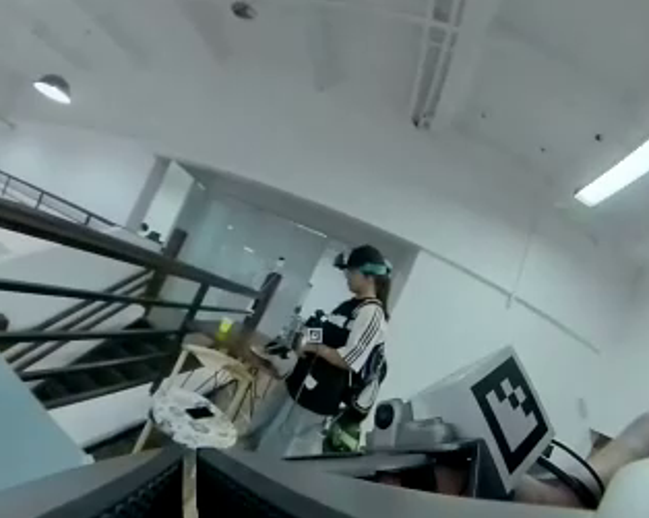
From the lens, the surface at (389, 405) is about 0.22 metres away.
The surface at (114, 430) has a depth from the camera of 1.20 metres.
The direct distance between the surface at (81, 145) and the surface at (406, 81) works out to 4.78 metres.
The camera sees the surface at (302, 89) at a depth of 3.72 metres.
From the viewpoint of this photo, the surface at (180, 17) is 3.03 metres away.
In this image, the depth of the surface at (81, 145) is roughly 3.99 metres.
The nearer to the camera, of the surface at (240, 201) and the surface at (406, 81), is the surface at (406, 81).
